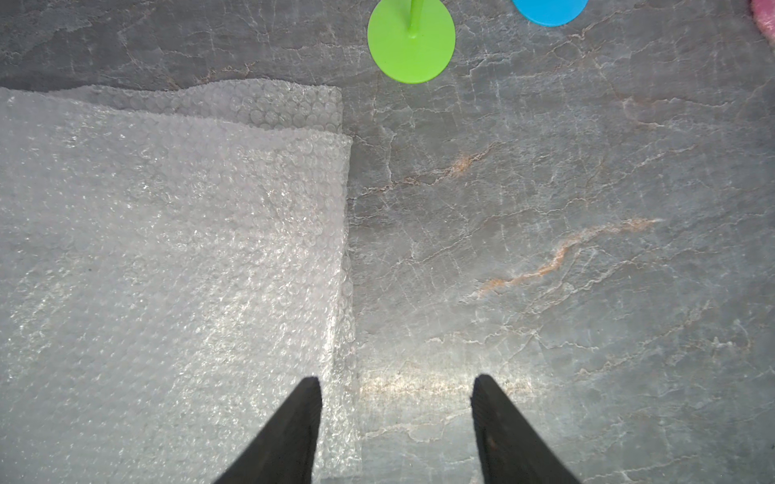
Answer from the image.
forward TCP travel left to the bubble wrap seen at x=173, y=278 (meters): 0.11
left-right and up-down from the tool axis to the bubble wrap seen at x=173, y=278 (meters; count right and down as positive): (-0.17, 0.03)
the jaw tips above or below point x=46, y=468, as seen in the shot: above
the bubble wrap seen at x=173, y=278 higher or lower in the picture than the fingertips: higher
